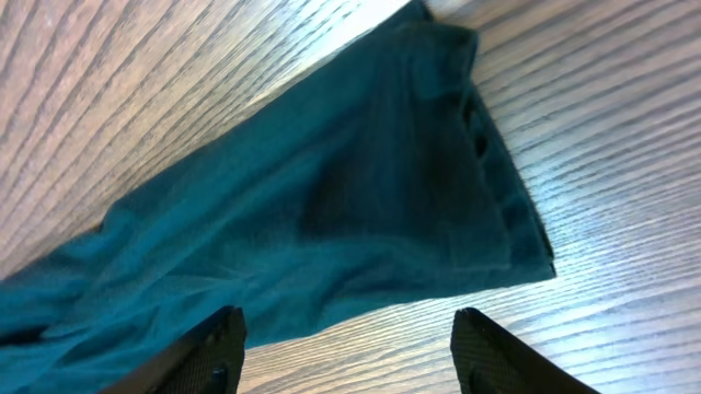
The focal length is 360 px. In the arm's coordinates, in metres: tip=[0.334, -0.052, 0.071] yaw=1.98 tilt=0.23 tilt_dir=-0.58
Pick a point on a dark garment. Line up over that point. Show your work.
Dark garment: at (348, 209)
Spot straight below the gripper: (378, 197)
Error right in the image ≈ -0.013 m
Error up in the image ≈ -0.007 m
Image right, in the arm's axes = (cos(yaw), sin(yaw)) = (cos(1.98), sin(1.98)) = (-0.398, 0.917)
Image up, in the arm's axes = (-sin(yaw), cos(yaw)) = (-0.917, -0.398)
Move = error right · image right + error up · image up = -0.013 · (-0.398, 0.917) + (-0.007) · (-0.917, -0.398) = (0.012, -0.009) m
Target = tip + move = (0.334, -0.052) + (0.012, -0.009) = (0.346, -0.061) m
Distance to move = √(0.012² + (-0.009)²) = 0.015 m
Lined up to begin with (within 0.02 m)? 0.015 < 0.02, so yes
